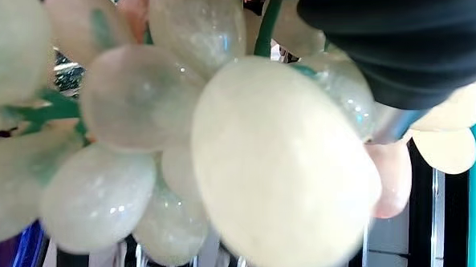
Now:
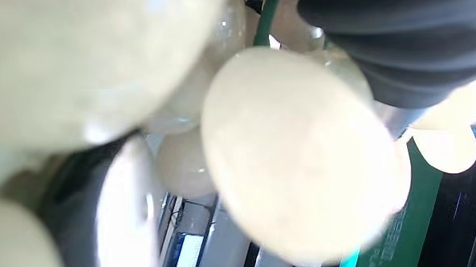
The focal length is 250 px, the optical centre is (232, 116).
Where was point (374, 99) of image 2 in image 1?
on the gripper
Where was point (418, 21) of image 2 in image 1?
on the gripper
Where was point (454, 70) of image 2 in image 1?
on the gripper
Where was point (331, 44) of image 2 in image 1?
on the gripper
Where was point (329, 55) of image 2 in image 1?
on the gripper
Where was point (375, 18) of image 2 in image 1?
on the gripper
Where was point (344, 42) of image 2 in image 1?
on the gripper
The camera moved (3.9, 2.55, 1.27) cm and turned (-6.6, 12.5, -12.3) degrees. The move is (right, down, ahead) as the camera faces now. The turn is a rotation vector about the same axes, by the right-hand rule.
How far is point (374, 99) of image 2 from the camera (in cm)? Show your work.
Match in image 1: it moves with the camera, so can't triangulate
Estimated depth ≈ 7.3 cm
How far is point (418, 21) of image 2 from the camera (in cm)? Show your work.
Match in image 1: it moves with the camera, so can't triangulate
Estimated depth ≈ 4.8 cm
